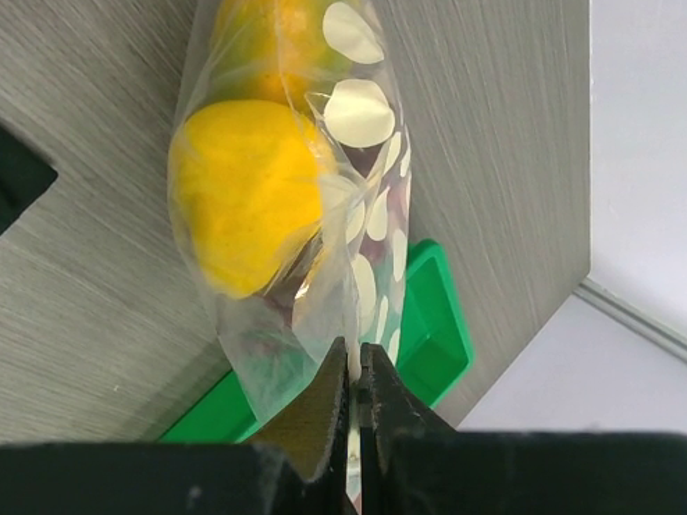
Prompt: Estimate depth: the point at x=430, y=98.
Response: around 0.439 meters

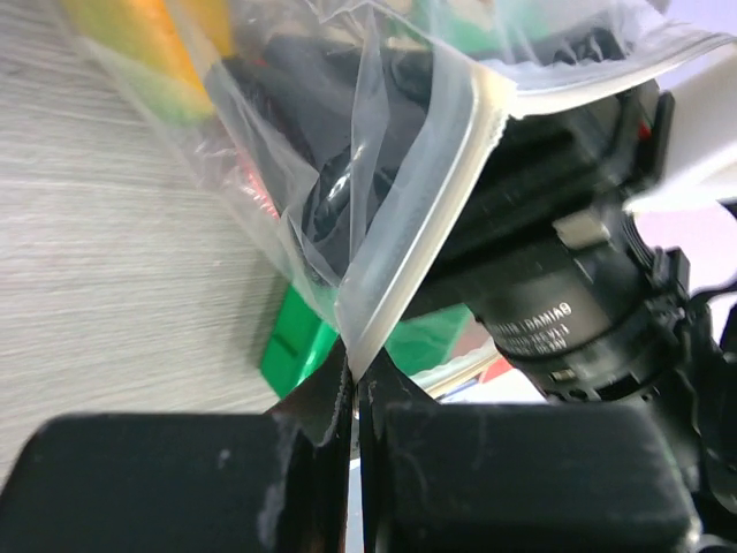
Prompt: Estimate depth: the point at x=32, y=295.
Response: around 0.246 meters

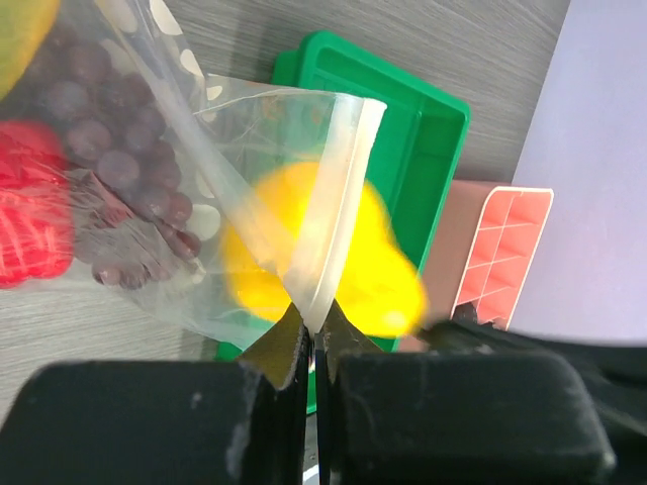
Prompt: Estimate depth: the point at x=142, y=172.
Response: around 0.273 meters

